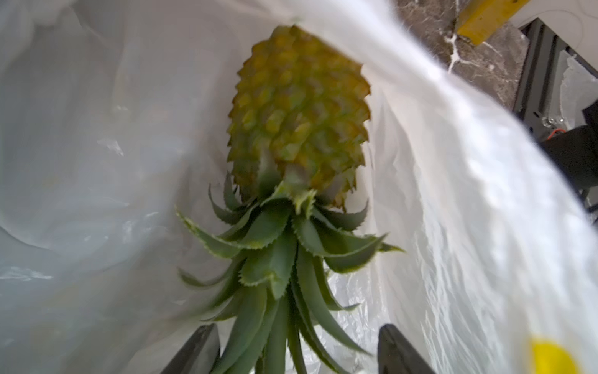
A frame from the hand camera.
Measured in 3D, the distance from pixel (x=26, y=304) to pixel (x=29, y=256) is 0.028 m.
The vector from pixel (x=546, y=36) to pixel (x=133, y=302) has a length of 0.697 m.
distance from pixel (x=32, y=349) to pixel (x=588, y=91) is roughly 0.748 m
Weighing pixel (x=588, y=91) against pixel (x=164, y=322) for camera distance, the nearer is pixel (x=164, y=322).
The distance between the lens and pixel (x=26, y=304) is 0.157 m.
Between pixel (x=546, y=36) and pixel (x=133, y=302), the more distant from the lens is pixel (x=546, y=36).
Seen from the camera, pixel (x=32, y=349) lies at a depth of 0.152 m.
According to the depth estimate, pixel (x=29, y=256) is 0.164 m from the camera.
